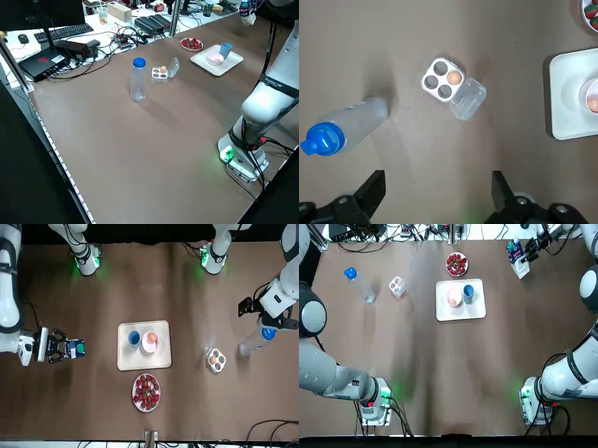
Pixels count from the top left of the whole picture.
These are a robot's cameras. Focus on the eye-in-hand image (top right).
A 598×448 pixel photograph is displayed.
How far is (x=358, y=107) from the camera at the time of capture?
0.43m

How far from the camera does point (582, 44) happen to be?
523 millimetres

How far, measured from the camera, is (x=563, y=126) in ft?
1.90

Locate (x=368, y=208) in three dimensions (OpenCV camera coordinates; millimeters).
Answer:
(-50, 59, 112)

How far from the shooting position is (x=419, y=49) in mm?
524

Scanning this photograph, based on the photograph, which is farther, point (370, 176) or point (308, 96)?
point (308, 96)

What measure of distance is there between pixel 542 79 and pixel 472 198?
46.3 centimetres

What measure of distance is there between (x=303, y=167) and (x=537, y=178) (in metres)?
0.80

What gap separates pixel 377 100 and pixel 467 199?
1.495 ft

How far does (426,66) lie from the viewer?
53.5cm

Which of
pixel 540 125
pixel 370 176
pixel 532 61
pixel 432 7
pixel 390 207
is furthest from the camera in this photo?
pixel 390 207

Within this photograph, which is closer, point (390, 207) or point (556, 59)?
point (556, 59)

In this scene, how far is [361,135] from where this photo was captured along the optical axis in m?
0.40

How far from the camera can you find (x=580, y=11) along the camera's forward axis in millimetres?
502

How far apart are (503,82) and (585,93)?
0.777ft

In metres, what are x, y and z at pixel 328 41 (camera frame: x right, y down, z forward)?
(-0.347, -0.211, 0.517)

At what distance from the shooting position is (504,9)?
50.0 centimetres
